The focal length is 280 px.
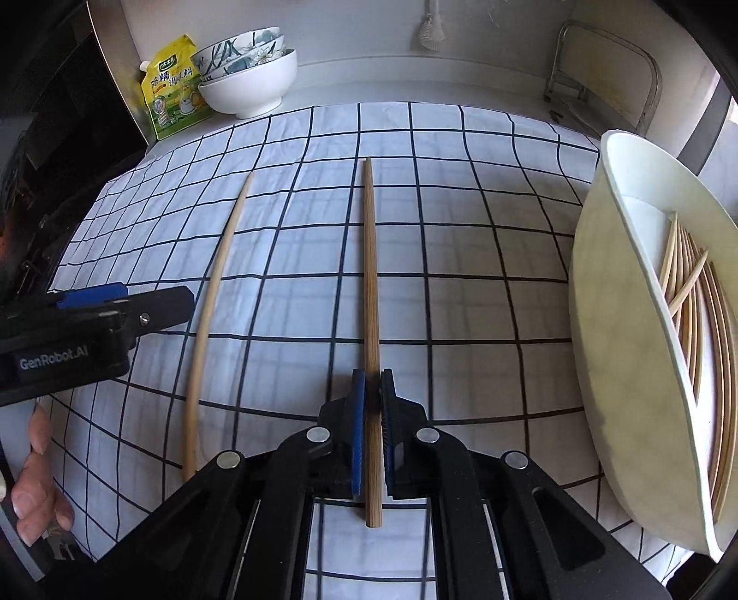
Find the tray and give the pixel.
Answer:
(618, 323)

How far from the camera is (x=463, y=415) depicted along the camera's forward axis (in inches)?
4.66

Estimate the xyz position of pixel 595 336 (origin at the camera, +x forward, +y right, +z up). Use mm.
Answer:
(91, 94, -9)

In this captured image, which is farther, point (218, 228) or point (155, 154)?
point (155, 154)

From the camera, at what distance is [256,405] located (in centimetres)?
12.6

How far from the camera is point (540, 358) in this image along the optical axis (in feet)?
0.412

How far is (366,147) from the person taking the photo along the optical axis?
0.211 meters

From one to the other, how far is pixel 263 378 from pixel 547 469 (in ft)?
0.483

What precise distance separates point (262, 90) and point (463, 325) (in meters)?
0.339

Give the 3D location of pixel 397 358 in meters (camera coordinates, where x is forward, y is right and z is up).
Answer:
(0.133, 0.013, -0.021)

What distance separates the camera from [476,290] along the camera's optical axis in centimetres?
14.6

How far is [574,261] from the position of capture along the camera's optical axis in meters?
0.119

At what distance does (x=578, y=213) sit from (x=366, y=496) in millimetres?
237

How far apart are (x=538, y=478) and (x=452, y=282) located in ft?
0.368

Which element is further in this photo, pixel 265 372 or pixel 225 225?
pixel 225 225

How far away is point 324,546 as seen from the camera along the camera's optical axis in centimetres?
9.4

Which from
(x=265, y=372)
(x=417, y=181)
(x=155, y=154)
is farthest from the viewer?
(x=155, y=154)

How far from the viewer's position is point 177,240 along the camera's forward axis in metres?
0.184

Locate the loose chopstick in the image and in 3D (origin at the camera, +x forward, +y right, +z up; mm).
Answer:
(205, 314), at (148, -98, 0)
